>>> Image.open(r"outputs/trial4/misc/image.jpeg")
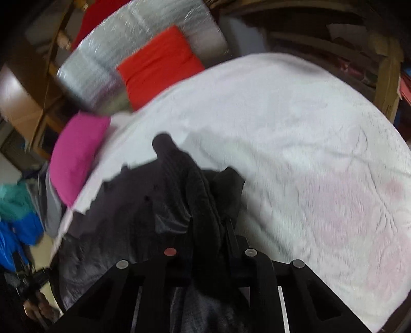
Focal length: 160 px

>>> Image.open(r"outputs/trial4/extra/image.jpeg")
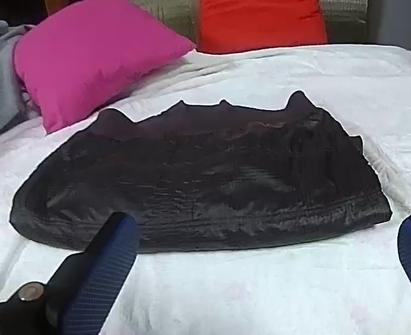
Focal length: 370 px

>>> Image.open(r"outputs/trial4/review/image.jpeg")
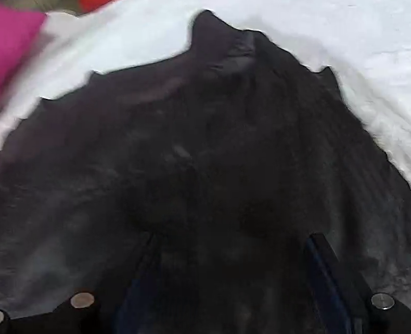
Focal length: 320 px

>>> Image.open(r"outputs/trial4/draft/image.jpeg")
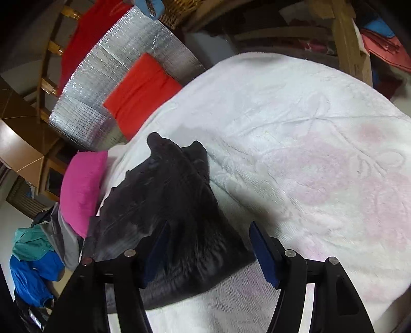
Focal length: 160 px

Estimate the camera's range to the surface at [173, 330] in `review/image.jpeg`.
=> The image puts the surface at [173, 330] in `review/image.jpeg` at a depth of 5.7 inches.
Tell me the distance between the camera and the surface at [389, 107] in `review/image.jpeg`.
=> The camera sees the surface at [389, 107] in `review/image.jpeg` at a depth of 8.2 inches.
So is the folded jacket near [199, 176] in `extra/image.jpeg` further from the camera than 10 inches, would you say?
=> Yes
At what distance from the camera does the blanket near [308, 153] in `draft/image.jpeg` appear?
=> Looking through the camera, the blanket near [308, 153] in `draft/image.jpeg` is about 5.9 inches away.
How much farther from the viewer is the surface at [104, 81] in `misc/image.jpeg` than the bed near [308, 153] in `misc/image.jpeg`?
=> The depth gap between the bed near [308, 153] in `misc/image.jpeg` and the farther surface at [104, 81] in `misc/image.jpeg` is 21.0 inches.
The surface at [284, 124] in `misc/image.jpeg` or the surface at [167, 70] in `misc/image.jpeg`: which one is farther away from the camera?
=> Comparing the surface at [284, 124] in `misc/image.jpeg` with the surface at [167, 70] in `misc/image.jpeg`, the object at greater depth is the surface at [167, 70] in `misc/image.jpeg`.
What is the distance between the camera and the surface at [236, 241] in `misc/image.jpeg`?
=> The estimated depth of the surface at [236, 241] in `misc/image.jpeg` from the camera is 3.5 inches.
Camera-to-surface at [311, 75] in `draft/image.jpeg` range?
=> Seen from the camera, the surface at [311, 75] in `draft/image.jpeg` lies at a depth of 8.0 inches.
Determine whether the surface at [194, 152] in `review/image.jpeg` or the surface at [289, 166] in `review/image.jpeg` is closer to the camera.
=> Between the surface at [289, 166] in `review/image.jpeg` and the surface at [194, 152] in `review/image.jpeg`, the nearer to the camera turns out to be the surface at [289, 166] in `review/image.jpeg`.
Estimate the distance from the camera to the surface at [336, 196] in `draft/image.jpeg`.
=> Relative to the camera, the surface at [336, 196] in `draft/image.jpeg` sits at a depth of 4.5 inches.
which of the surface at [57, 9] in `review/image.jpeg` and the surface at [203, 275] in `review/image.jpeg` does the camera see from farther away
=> Comparing how far the surface at [57, 9] in `review/image.jpeg` and the surface at [203, 275] in `review/image.jpeg` are from the camera, the farther is the surface at [57, 9] in `review/image.jpeg`.
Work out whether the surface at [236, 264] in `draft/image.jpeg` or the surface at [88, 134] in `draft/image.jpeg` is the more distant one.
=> When the surface at [236, 264] in `draft/image.jpeg` and the surface at [88, 134] in `draft/image.jpeg` are compared by camera distance, the farther is the surface at [88, 134] in `draft/image.jpeg`.
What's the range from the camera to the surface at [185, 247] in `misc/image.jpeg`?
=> Measured from the camera, the surface at [185, 247] in `misc/image.jpeg` is 3.2 inches away.
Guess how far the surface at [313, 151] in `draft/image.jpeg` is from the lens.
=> The estimated depth of the surface at [313, 151] in `draft/image.jpeg` from the camera is 5.9 inches.
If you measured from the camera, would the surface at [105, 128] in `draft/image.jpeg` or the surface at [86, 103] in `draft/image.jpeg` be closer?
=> The nearer to the camera, of the surface at [105, 128] in `draft/image.jpeg` and the surface at [86, 103] in `draft/image.jpeg`, is the surface at [86, 103] in `draft/image.jpeg`.
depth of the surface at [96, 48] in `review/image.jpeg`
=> The surface at [96, 48] in `review/image.jpeg` is at a depth of 17.1 inches.
